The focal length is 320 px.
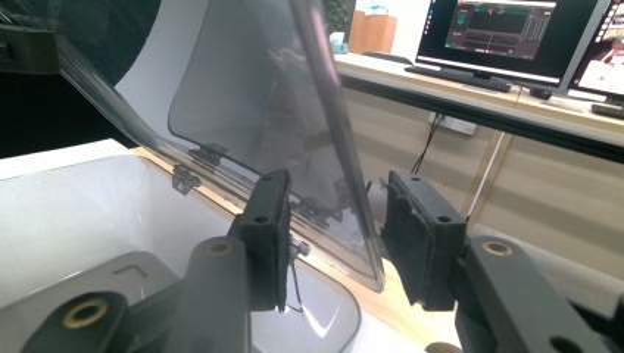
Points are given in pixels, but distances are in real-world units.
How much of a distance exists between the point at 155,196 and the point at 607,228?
1.38 meters

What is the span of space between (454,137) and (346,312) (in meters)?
1.21

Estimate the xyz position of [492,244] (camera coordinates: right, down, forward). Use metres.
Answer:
(0.040, 0.015, 0.069)

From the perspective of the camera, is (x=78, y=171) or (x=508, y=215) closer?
(x=78, y=171)

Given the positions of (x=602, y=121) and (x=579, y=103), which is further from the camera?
(x=579, y=103)

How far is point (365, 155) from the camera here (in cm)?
147.4

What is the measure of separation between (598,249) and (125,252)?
142.3 centimetres

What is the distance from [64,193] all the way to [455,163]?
127.4 centimetres

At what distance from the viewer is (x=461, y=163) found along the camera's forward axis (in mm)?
1248

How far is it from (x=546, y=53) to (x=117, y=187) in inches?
61.52

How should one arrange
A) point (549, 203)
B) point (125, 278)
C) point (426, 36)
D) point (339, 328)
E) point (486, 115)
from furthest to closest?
point (426, 36) → point (549, 203) → point (486, 115) → point (125, 278) → point (339, 328)

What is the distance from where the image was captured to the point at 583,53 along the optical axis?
3.903 ft

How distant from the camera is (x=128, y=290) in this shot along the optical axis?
0.852ft

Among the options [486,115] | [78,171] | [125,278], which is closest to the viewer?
[78,171]

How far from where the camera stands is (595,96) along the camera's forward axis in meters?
1.21

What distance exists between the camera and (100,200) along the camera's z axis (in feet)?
0.85

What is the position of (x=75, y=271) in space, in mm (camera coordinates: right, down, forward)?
(-198, 80, 267)

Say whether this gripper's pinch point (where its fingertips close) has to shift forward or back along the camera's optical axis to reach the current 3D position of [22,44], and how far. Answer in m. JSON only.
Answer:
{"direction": "forward", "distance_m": 0.059}

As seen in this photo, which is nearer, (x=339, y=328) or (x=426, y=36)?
(x=339, y=328)

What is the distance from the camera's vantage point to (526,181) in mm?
1158

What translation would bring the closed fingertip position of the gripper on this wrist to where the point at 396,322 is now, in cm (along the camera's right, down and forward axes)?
(6.9, 12.4, 17.6)

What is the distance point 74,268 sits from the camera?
0.869 feet

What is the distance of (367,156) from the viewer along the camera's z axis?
4.830 ft

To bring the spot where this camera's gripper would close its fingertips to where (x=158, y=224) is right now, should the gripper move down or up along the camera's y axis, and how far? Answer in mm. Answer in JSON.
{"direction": "down", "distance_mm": 34}

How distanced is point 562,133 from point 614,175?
45.3 cm

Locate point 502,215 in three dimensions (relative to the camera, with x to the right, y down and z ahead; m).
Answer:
(0.751, 0.151, 1.241)

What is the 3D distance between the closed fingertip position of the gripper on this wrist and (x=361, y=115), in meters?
1.37
